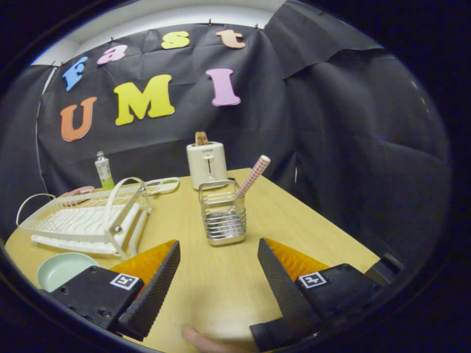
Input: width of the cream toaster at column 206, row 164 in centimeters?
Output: 11.7 centimetres, roughly.
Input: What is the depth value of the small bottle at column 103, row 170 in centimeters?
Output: It's about 52.5 centimetres away.
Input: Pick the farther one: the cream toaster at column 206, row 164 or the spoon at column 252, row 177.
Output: the cream toaster
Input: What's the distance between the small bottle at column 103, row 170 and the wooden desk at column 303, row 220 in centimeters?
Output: Straight line: 72.2 centimetres.
